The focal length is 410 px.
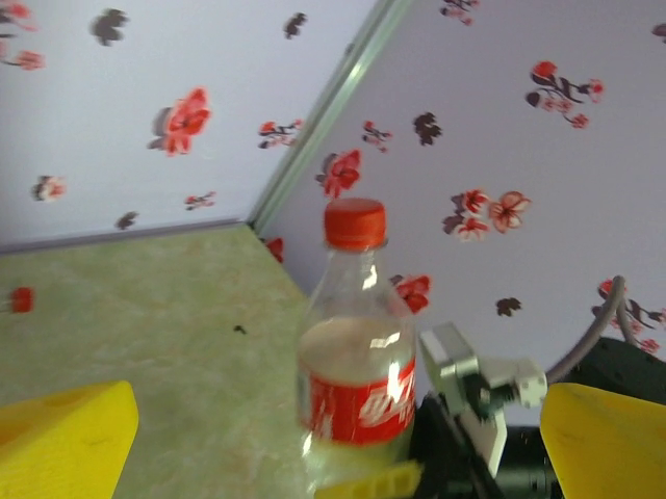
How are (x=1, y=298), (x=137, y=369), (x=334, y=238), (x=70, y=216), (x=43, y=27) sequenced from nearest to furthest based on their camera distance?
1. (x=334, y=238)
2. (x=43, y=27)
3. (x=1, y=298)
4. (x=137, y=369)
5. (x=70, y=216)

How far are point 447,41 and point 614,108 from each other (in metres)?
0.274

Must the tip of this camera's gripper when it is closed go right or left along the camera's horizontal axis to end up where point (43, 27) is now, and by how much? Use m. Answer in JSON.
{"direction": "left", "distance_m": 0.291}

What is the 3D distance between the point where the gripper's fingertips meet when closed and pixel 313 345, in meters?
0.120

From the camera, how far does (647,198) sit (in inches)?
22.13

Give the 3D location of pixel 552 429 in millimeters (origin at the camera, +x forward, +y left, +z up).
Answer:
(90, -49, -40)

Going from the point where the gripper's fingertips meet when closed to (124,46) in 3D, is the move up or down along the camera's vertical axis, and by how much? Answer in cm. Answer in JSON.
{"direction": "up", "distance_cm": 26.6}

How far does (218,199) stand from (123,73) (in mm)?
336

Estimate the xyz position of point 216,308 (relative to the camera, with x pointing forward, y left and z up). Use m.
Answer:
(0.683, 0.194, -0.099)

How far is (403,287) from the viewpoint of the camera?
31.01 inches

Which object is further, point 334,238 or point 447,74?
point 447,74

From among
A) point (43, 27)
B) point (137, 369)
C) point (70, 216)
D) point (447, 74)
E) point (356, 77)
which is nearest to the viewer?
point (43, 27)

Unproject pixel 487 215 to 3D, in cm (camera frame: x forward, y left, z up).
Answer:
(68.3, -25.9, 5.6)

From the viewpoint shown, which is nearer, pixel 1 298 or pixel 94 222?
pixel 1 298

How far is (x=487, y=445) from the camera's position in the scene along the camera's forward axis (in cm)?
25.0

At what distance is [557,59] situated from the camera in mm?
596

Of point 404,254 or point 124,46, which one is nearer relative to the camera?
point 124,46

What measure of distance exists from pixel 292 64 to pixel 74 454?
0.692 metres

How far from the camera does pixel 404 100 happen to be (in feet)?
2.396

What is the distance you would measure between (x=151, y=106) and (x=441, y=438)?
537mm

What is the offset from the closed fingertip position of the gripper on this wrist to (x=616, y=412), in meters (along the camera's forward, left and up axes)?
(-0.021, -0.051, 0.000)

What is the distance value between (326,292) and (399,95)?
613 mm

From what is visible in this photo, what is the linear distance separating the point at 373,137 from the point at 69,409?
0.750 m

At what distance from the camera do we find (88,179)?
1.870ft

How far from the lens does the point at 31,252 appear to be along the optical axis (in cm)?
56.8

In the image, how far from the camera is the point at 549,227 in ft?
2.084

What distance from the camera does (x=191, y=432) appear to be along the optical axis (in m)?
0.513
